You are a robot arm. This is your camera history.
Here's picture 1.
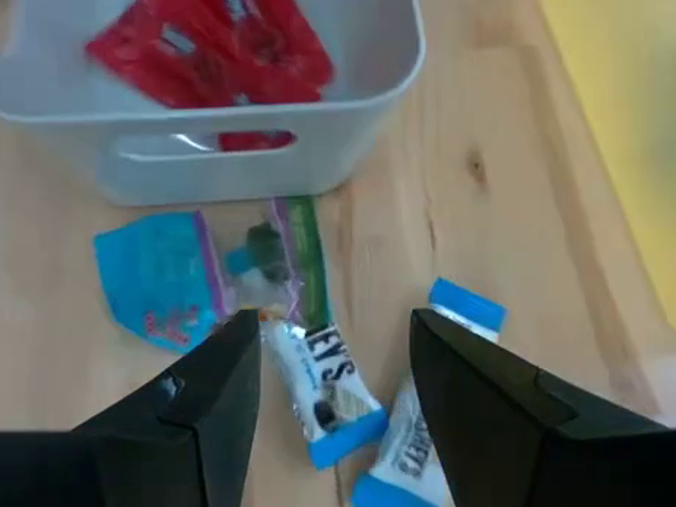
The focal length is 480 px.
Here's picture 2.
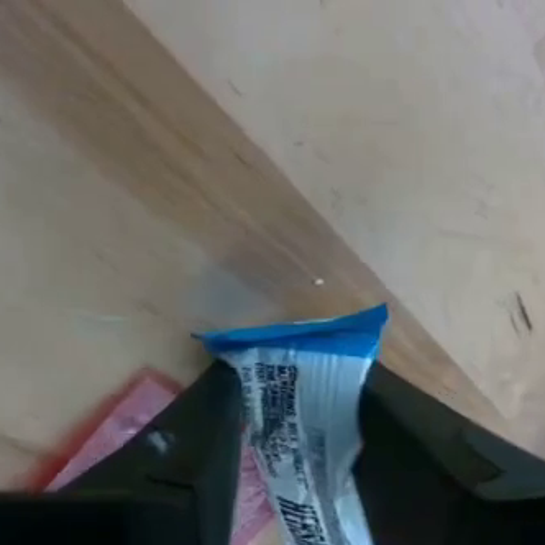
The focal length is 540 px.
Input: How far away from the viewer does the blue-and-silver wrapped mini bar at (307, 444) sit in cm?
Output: About 9.6 cm from the camera.
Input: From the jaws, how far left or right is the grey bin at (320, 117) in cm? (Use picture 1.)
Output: 0.5 cm left or so.
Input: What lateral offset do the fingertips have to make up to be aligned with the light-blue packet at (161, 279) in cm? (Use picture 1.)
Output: Roughly 6.7 cm left for the light-blue packet at (161, 279).
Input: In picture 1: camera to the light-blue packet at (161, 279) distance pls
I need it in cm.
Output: The depth is 19.0 cm.
